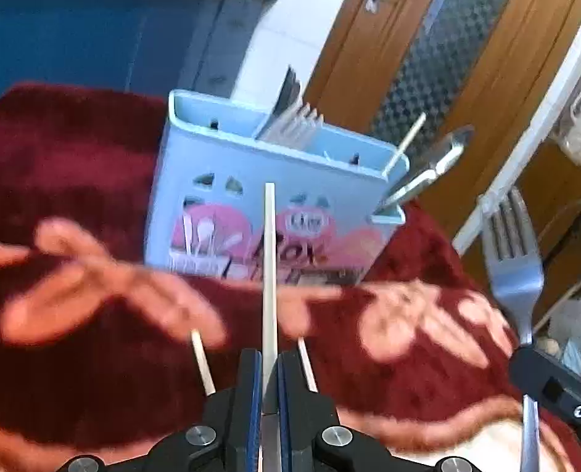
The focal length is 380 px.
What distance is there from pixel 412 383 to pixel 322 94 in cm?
141.7

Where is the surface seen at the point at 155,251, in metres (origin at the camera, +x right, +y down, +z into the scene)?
(-0.092, 0.010, 0.249)

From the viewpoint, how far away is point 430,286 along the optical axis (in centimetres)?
36.4

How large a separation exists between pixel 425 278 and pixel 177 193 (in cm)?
29.4

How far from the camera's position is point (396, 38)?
1.302m

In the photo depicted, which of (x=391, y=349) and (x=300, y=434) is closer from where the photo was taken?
(x=300, y=434)

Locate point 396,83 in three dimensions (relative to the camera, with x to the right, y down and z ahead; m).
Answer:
(0.423, -0.611, 1.396)

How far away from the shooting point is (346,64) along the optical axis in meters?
1.402

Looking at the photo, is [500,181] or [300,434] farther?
[500,181]

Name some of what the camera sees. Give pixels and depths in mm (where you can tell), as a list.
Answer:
- wooden door (442,26): 1229 mm
- pale chopstick (269,260)
- light blue utensil box (214,204): 229 mm
- fork (513,260): 139 mm

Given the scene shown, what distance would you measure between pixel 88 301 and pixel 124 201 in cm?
11.6

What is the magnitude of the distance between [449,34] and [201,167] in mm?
1435

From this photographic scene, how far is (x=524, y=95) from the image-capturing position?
1.237 metres

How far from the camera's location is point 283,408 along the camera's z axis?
9.0 cm

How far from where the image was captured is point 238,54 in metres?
1.407

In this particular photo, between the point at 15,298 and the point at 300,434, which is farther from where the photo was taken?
the point at 15,298

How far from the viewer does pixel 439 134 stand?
4.734 feet

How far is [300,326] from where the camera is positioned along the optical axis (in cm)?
25.7
